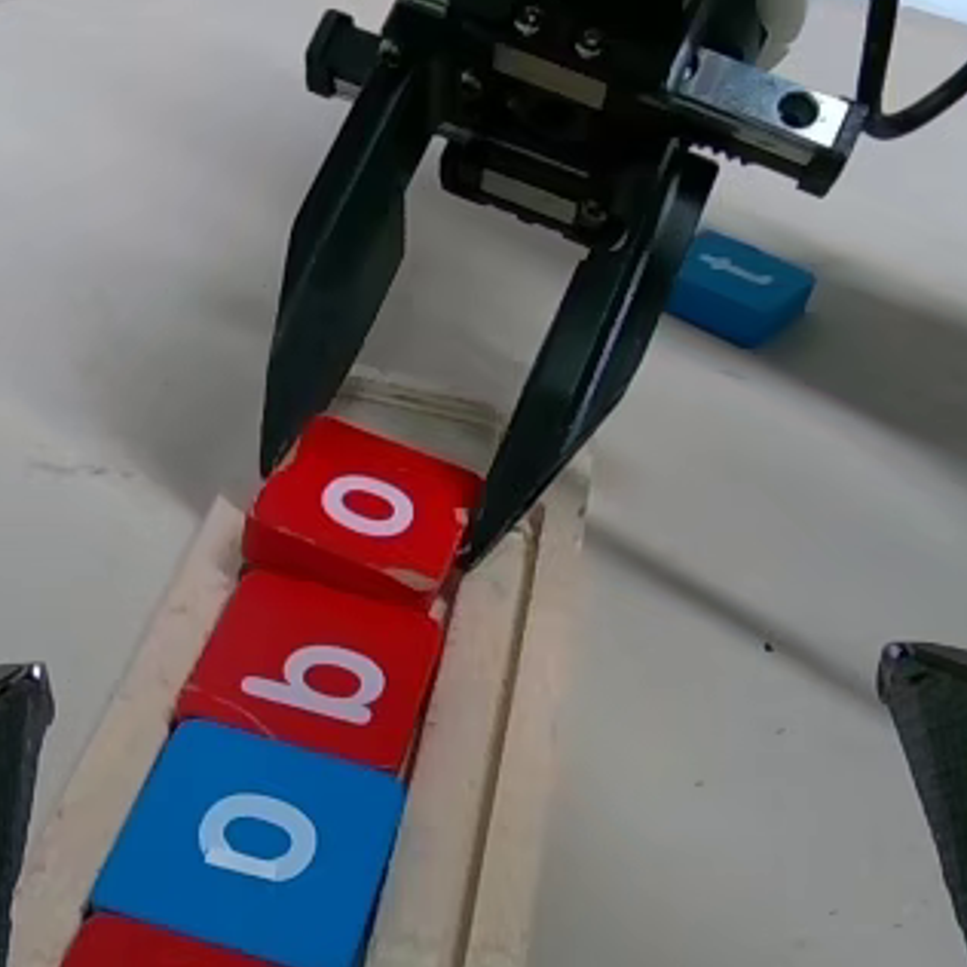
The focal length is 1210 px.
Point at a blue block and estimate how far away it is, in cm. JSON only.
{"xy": [252, 846], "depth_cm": 14.7}
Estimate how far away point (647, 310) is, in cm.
19.5
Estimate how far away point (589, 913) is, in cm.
15.7
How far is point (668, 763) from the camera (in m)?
0.18
